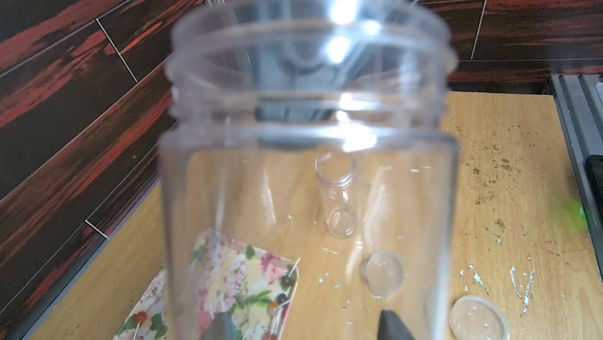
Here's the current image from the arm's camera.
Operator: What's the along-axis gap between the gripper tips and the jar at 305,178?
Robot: 8 millimeters.
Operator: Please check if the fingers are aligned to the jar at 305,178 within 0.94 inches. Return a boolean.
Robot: false
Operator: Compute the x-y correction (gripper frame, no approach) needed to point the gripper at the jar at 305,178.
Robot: Right: 1 millimeter, then up: 50 millimeters.
